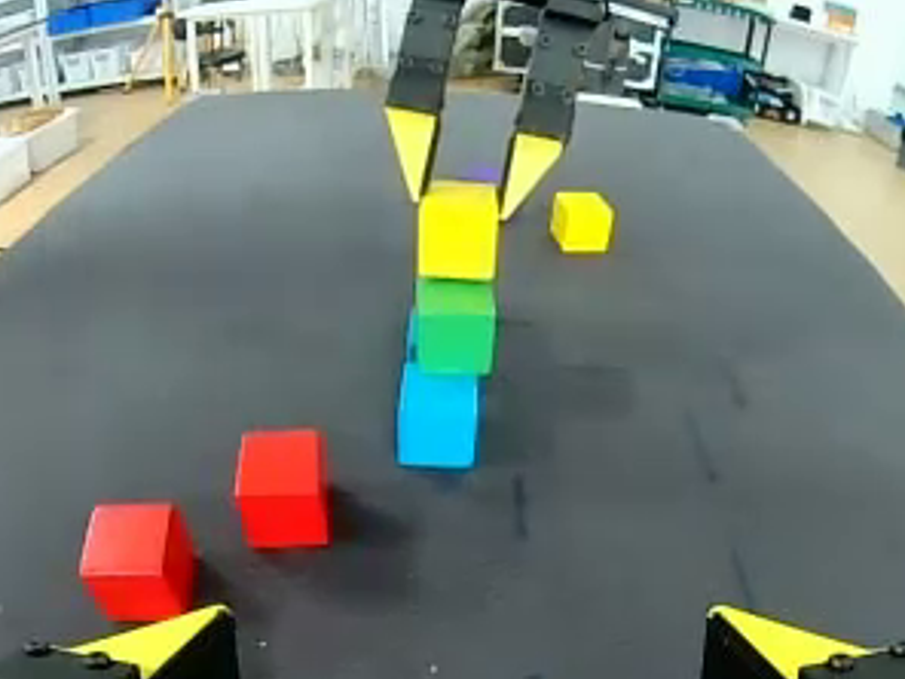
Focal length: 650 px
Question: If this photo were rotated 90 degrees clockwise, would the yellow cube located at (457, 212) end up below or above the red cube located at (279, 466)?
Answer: below

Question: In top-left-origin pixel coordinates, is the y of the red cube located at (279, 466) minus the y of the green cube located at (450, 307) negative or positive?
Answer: positive

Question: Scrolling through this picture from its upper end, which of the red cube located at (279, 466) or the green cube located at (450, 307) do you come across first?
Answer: the green cube

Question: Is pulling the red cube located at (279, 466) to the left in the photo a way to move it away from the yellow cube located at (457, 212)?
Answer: yes

